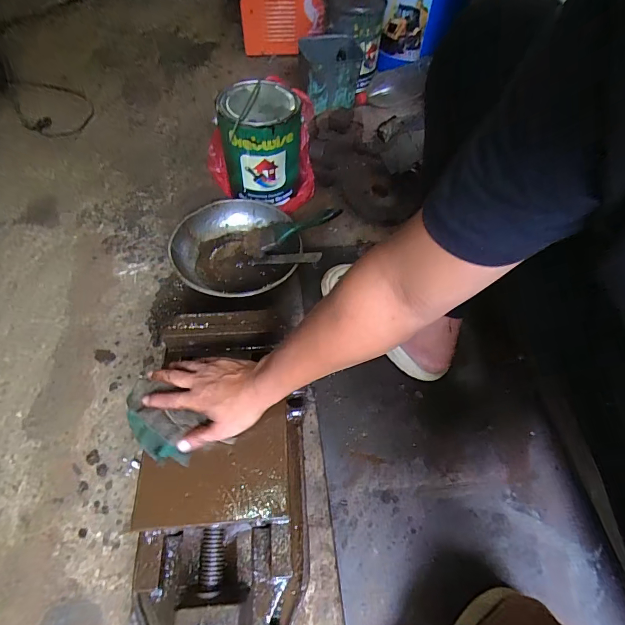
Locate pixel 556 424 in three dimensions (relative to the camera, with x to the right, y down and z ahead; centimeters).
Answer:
(40.9, 18.8, 62.2)

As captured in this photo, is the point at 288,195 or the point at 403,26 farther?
the point at 403,26

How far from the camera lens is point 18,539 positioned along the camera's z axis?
20.06 inches

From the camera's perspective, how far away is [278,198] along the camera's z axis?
2.795 feet

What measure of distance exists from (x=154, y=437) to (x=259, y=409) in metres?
0.141

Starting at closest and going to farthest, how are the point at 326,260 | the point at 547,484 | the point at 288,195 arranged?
the point at 547,484
the point at 326,260
the point at 288,195

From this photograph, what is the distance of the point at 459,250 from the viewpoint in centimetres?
24.7

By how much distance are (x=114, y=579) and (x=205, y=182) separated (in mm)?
841

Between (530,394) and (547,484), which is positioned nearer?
(547,484)

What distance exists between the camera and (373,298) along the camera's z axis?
319 mm

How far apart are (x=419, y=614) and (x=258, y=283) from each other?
582 mm

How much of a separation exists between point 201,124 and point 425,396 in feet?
3.372

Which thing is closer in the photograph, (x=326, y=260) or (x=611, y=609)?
(x=611, y=609)

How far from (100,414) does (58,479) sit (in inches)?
4.08

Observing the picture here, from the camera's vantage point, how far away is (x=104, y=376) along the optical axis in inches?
25.25

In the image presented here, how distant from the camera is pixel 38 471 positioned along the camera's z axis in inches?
21.93

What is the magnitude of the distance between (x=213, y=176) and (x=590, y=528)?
1026mm

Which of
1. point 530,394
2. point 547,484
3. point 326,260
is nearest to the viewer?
point 547,484

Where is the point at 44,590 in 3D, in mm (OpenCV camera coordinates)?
(-347, 360, 480)

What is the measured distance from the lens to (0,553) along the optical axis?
501mm

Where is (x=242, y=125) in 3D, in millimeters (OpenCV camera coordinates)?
(-135, -361, 716)

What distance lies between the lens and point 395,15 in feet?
3.473

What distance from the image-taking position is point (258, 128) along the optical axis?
714mm
